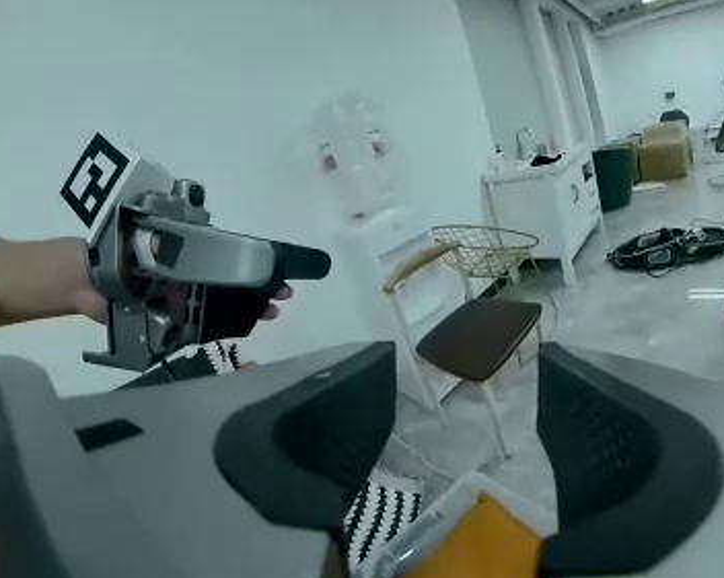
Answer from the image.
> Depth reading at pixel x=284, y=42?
1091 millimetres.
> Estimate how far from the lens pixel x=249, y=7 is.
982 millimetres.
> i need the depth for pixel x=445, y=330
1151 millimetres.
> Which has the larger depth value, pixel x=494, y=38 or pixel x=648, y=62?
Pixel x=648, y=62.
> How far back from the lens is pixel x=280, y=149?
1186 millimetres.
